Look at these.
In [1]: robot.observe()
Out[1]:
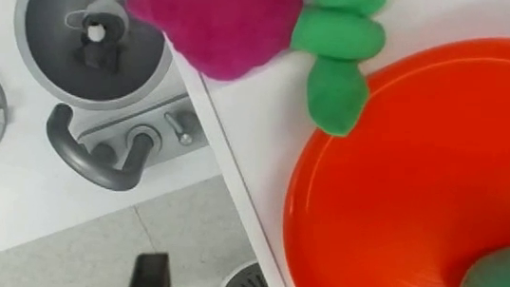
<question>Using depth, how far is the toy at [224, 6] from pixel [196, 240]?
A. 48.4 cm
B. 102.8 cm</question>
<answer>B</answer>
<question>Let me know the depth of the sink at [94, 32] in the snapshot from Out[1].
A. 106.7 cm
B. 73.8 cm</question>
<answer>B</answer>
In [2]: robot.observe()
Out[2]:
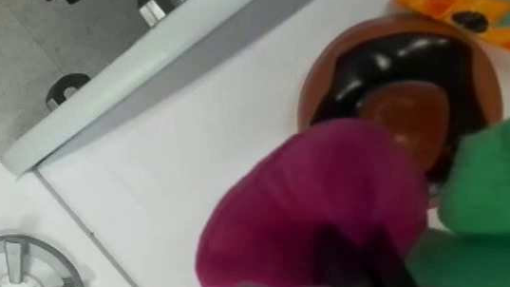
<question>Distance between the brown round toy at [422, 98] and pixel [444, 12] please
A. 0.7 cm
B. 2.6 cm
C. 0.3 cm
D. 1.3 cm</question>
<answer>B</answer>
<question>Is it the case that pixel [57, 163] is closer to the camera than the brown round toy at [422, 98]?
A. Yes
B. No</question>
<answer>B</answer>
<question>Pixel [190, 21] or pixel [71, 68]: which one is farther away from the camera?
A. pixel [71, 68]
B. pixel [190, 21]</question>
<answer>A</answer>
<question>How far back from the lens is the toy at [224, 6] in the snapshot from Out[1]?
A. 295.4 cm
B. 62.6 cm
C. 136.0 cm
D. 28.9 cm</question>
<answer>D</answer>
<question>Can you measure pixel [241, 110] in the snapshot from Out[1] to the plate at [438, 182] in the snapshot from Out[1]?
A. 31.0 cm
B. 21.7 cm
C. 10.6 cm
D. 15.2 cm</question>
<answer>C</answer>
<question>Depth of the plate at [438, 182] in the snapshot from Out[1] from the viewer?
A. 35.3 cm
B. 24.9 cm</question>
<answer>A</answer>
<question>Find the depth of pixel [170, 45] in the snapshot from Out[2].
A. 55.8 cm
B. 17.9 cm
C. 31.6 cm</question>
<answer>B</answer>
